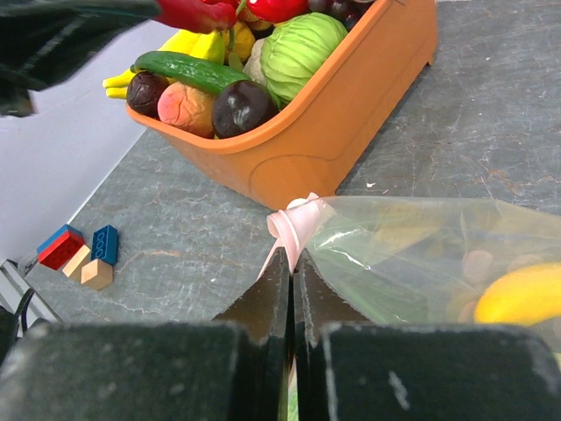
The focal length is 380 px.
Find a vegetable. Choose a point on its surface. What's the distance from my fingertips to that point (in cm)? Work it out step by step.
Where the fingertips would meet: pixel (292, 254), depth ≈ 15.0 cm
Vegetable: pixel (209, 76), depth ≈ 37.5 cm
Ahead = object depth − fingertip depth = 37.5 − 15.0 = 22.5 cm
Right of the fingertips ≈ -8.5 cm
Down from the fingertips ≈ -15.1 cm
Distance = √(ahead² + right² + down²) = √(22.5² + (-8.5)² + (-15.1)²) = 28.4 cm
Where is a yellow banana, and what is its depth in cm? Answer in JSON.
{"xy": [544, 291], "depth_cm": 32.1}
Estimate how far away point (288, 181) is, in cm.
39.4
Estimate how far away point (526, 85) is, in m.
0.443
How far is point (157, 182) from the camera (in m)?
0.635
